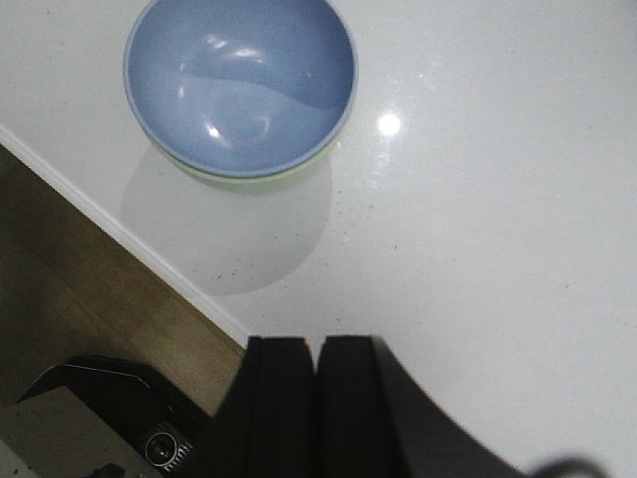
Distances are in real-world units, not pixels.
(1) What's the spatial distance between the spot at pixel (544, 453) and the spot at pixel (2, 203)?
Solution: about 122.5 centimeters
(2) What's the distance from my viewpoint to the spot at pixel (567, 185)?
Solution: about 37.2 centimeters
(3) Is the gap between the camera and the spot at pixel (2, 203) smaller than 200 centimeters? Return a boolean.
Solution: true
